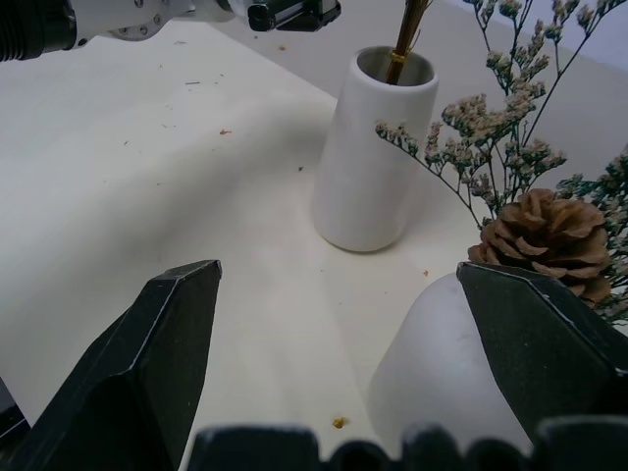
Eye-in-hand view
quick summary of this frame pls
A gripper's dark jaws are in front of two white vessels on a white surface, with dried flowers and a pinecone at the right and part of another robotic device at the top left.
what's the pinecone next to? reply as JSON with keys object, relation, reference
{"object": "pinecone", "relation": "next to", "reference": "dried flowers"}
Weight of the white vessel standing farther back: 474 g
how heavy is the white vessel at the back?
The white vessel at the back weighs 474 g.
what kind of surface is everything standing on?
A white, flat surface with small bits of debris scattered on it.
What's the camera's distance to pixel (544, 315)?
approximately 2.8 inches
